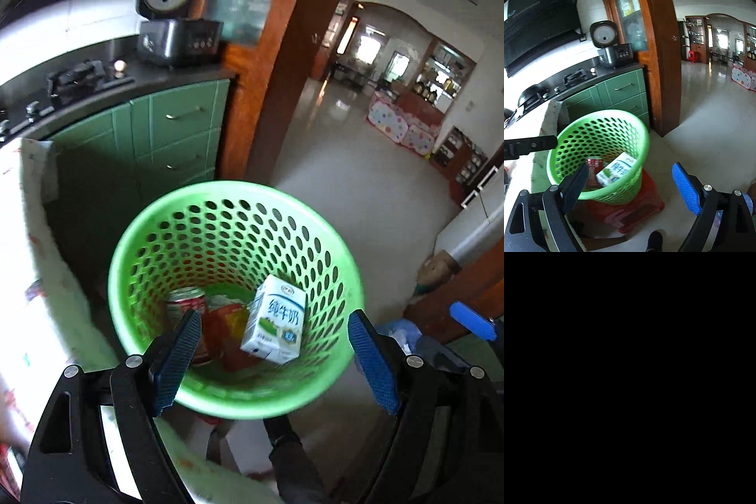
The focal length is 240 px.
<question>Compute the norm of the vector from the spot at (342, 141) to the spot at (310, 187). Report lengths in cm. A rough figure will do. Just the number.</question>
<answer>109</answer>
<question>Can you tell me whether the round green perforated plastic basket located at (165, 236) or the spot at (443, 166) is closer to the camera?</question>
<answer>round green perforated plastic basket located at (165, 236)</answer>
<question>Figure out whether the spot at (281, 106) or the spot at (252, 443) is nearer the camera.</question>
<answer>spot at (252, 443)</answer>
<question>the spot at (209, 271) or the spot at (469, 215) nearer to camera</question>
<answer>spot at (209, 271)</answer>
<question>Give me the range from the camera to the spot at (310, 187). Report lengths in cm. A rough figure will do. Just the number.</question>
<answer>160</answer>
